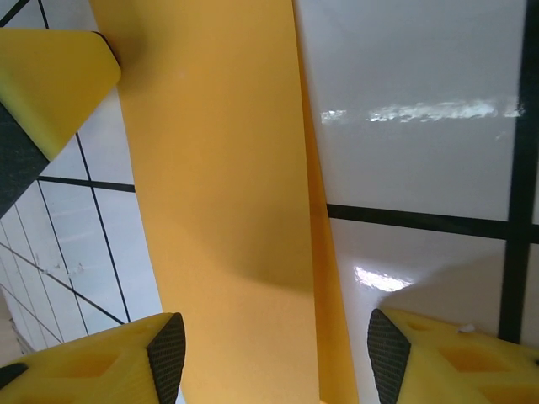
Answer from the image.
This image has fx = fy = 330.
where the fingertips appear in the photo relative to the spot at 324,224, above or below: below
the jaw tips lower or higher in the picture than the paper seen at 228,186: lower
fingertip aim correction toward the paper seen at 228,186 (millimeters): left 16 / up 27
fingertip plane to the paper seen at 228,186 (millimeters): 38
